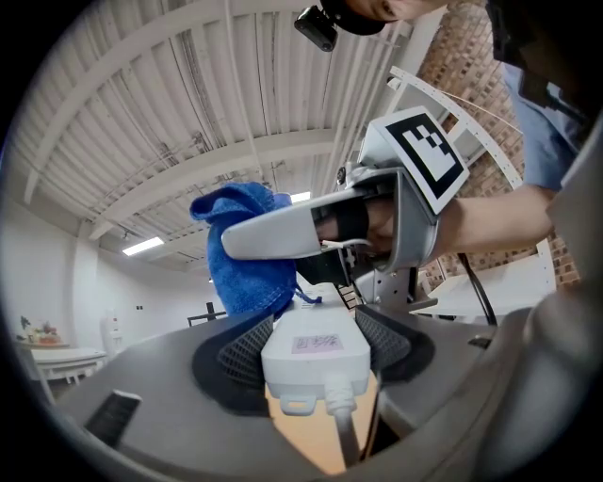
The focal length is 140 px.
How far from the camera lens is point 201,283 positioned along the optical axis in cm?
400.6

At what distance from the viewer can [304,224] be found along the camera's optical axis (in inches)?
3.68

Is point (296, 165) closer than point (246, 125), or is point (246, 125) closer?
point (246, 125)

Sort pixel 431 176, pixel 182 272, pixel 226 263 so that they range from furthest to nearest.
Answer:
pixel 182 272 → pixel 226 263 → pixel 431 176

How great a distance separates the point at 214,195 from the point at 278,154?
1.80 meters

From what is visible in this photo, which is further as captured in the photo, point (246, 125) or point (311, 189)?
point (311, 189)

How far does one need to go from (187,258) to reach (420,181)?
5247 mm

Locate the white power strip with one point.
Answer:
[316,353]

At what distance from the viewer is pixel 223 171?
5.016 ft

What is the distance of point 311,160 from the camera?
2201 mm

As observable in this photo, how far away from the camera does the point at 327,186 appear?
2769 millimetres

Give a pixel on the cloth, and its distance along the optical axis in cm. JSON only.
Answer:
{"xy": [247, 284], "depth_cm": 10.9}

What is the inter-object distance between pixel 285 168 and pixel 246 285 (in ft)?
7.98

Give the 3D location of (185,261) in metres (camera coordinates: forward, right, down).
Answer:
(3.706, -4.018, 0.759)

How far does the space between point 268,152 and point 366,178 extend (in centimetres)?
180.9

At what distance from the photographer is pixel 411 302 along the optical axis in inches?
4.29

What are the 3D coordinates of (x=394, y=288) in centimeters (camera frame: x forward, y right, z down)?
(10.7, 7.2, 4.3)

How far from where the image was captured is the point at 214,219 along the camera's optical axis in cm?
11.3

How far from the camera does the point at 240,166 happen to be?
5.102ft
